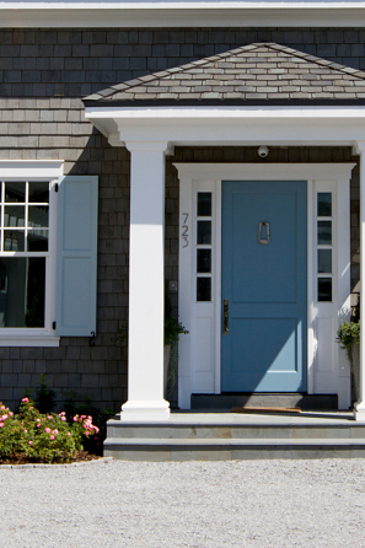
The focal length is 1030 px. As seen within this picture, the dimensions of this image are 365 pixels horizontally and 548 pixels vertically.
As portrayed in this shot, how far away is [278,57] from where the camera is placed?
30.9 feet

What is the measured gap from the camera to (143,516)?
6.87m

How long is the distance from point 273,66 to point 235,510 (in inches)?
162

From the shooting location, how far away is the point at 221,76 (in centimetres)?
912

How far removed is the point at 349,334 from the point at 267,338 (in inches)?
36.3

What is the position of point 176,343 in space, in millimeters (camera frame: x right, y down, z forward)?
(-53, 648, 9958)

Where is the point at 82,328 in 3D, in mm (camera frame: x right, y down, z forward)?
(-939, 508, 10038)

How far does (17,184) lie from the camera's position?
33.5ft

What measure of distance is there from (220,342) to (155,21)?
3202mm

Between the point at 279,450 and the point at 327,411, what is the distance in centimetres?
148

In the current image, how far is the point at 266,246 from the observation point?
10253mm

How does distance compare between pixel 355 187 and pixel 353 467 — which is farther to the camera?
pixel 355 187

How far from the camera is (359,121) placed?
876cm

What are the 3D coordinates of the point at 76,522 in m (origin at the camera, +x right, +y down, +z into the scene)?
(-0.65, 1.54, 6.76)

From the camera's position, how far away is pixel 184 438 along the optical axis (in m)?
8.86

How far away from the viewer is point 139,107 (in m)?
8.79

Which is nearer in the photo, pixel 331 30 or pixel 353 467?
pixel 353 467

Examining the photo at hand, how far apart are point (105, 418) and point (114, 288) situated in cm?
121

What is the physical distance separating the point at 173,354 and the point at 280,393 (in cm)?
113

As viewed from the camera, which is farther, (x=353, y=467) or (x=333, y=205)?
(x=333, y=205)

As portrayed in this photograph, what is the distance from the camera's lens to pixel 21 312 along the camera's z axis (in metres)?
10.2
